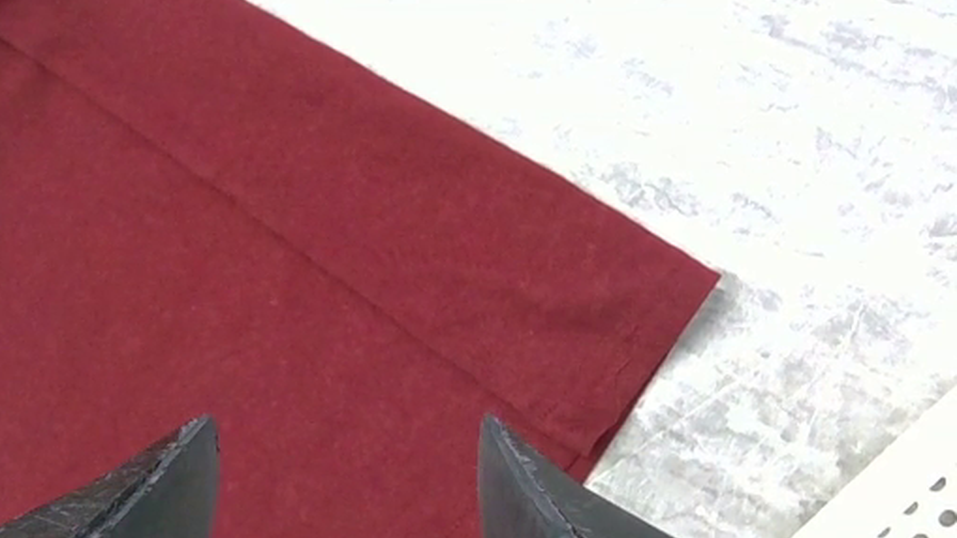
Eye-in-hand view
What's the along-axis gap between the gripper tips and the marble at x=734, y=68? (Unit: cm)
17.8 centimetres.
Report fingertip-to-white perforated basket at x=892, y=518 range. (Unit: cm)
21.4 centimetres.
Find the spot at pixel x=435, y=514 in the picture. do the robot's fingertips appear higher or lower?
Higher.
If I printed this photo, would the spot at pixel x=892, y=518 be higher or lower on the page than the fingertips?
Lower.
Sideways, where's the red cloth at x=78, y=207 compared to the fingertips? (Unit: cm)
Left 12.5 centimetres.
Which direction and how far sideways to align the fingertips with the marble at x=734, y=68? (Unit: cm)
Right 14.2 centimetres.
